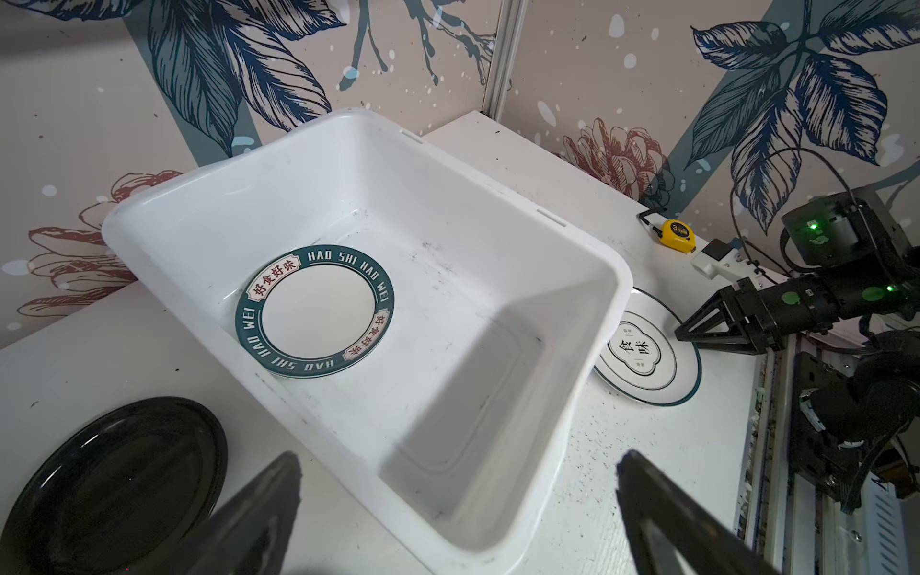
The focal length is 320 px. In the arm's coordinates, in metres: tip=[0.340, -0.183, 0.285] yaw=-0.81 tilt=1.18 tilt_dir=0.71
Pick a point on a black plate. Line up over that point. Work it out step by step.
Black plate: pixel (129, 484)
Spot straight below the gripper: (428, 522)
Offset right in the picture ≈ -0.262 m
Offset up in the picture ≈ 0.038 m
Picture right, in the arm's axes = (cos(yaw), sin(yaw)) = (cos(-0.81), sin(-0.81)) = (0.689, -0.724)
Picture up, in the arm's axes = (-sin(yaw), cos(yaw)) = (0.724, 0.689)
Move = offset right × picture right + offset up × picture up = -0.262 × (0.689, -0.724) + 0.038 × (0.724, 0.689) = (-0.153, 0.216) m
New position = tip + move = (0.340, -0.183) + (-0.153, 0.216) = (0.187, 0.033) m
Distance to move = √((-0.153)² + 0.216²) = 0.265 m
Already lined up (within 0.02 m)? 0.265 ≥ 0.02, so no
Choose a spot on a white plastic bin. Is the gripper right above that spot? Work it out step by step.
White plastic bin: pixel (436, 428)
Spot straight below the gripper: (428, 522)
Offset right in the picture ≈ 0.013 m
Offset up in the picture ≈ 0.094 m
Picture right, in the arm's axes = (cos(yaw), sin(yaw)) = (cos(-0.81), sin(-0.81)) = (0.689, -0.724)
Picture up, in the arm's axes = (-sin(yaw), cos(yaw)) = (0.724, 0.689)
Move = offset right × picture right + offset up × picture up = 0.013 × (0.689, -0.724) + 0.094 × (0.724, 0.689) = (0.077, 0.055) m
New position = tip + move = (0.340, -0.183) + (0.077, 0.055) = (0.417, -0.128) m
Distance to move = √(0.077² + 0.055²) = 0.095 m
Lined up (within 0.02 m)? 0.095 ≥ 0.02, so no
